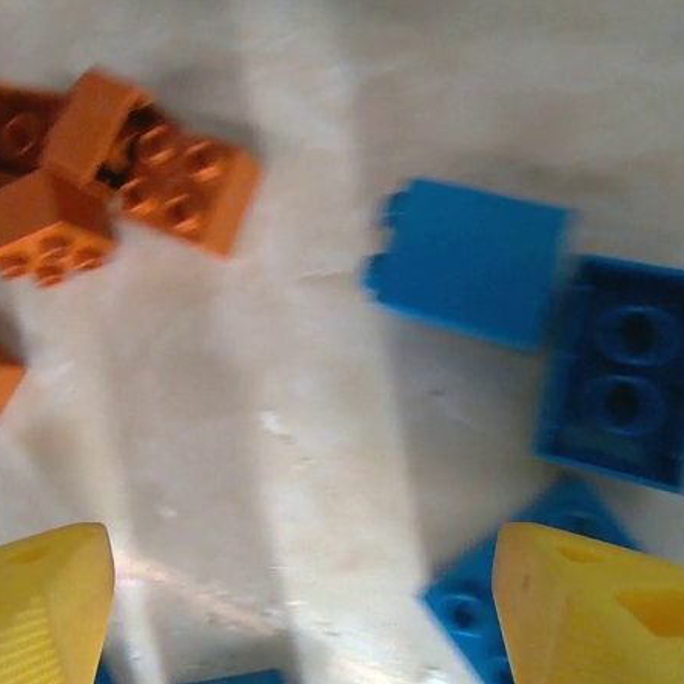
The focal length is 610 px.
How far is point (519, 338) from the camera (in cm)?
13.2
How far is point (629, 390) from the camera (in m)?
0.135
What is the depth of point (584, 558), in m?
0.078
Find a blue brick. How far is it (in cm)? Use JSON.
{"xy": [627, 379], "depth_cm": 13.2}
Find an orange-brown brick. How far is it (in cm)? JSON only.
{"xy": [39, 227], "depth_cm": 17.5}
